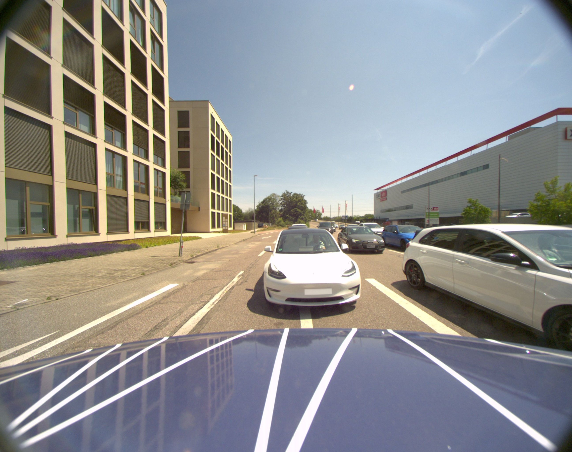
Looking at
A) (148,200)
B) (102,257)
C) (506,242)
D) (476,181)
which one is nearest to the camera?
(506,242)

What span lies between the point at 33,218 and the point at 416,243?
61.2ft

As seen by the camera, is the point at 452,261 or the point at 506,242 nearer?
the point at 506,242

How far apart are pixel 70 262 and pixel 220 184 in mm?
33264

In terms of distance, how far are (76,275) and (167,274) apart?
9.83 ft

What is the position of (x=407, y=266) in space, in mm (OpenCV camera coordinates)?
(2912, 912, 4860)

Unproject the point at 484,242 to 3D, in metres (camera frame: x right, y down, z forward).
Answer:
(3.04, 0.22, 3.08)

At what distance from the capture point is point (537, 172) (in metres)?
54.5

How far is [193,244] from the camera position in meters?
17.6

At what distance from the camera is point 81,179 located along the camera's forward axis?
13661 millimetres

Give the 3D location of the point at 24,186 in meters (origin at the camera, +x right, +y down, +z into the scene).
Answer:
(-14.15, -2.24, 10.84)

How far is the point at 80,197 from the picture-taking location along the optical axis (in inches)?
534

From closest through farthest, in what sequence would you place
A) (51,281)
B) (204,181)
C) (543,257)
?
(543,257), (51,281), (204,181)

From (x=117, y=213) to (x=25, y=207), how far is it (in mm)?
4744

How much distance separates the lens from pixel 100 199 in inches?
583

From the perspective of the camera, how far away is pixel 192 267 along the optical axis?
29.4 ft

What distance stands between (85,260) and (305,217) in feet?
234

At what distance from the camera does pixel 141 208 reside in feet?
62.6

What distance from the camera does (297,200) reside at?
76.2 m

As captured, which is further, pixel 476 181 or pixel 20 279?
pixel 476 181

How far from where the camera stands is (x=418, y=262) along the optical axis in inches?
168

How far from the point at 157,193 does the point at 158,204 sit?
8.42 feet

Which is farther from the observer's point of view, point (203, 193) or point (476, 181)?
point (476, 181)
